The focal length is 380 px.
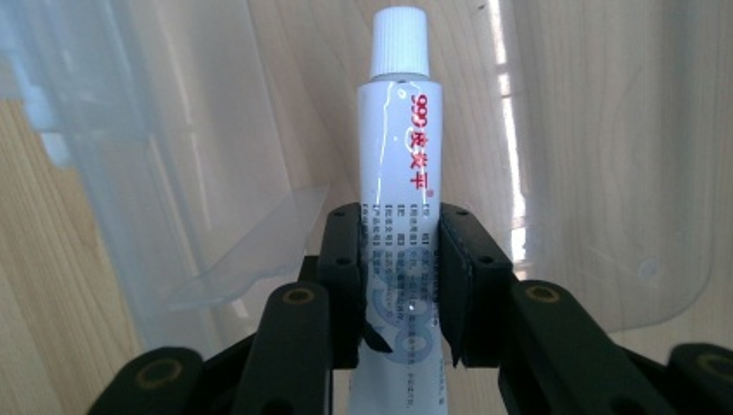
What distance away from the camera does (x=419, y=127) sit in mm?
87

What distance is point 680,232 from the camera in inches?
6.39

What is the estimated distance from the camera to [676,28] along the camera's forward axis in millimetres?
143

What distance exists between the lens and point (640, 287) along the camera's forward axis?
168 millimetres

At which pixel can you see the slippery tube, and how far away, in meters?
[398, 173], 0.088 meters

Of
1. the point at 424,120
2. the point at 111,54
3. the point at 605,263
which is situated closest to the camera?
the point at 424,120

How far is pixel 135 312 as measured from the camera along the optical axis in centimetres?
16.5

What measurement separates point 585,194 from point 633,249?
0.035 meters

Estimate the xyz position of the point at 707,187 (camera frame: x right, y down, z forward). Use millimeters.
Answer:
(145, -8, 158)

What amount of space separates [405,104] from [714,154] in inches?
5.98

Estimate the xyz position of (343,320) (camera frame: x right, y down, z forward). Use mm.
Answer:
(-4, 23, 75)

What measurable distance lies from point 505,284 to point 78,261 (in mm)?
173

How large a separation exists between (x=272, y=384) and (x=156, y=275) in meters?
0.137

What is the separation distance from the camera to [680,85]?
0.148 metres

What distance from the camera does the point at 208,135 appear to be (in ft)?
0.488

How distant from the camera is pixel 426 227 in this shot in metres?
0.090

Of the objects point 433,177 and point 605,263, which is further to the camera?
point 605,263

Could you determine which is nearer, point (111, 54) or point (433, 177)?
point (433, 177)
